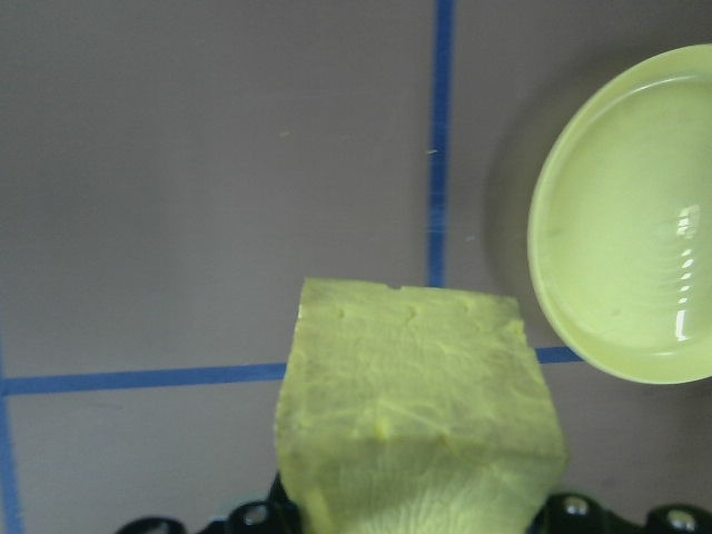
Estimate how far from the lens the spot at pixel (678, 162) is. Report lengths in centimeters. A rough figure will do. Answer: 29 cm
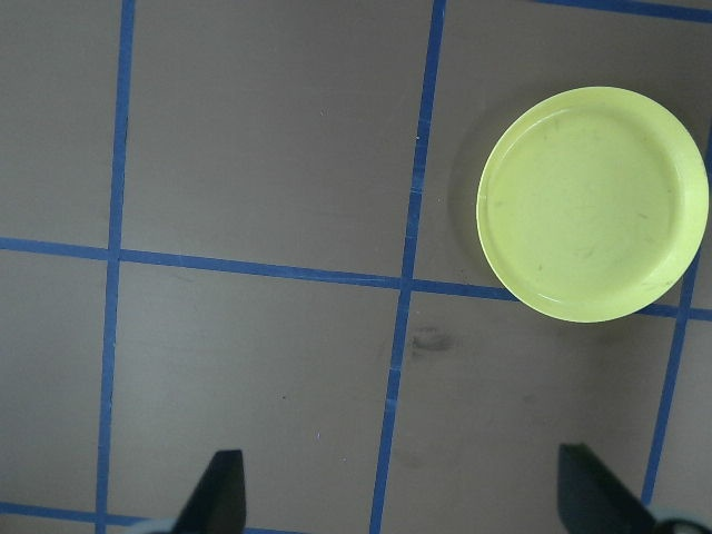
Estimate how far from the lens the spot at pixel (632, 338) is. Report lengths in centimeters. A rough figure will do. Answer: 44 cm
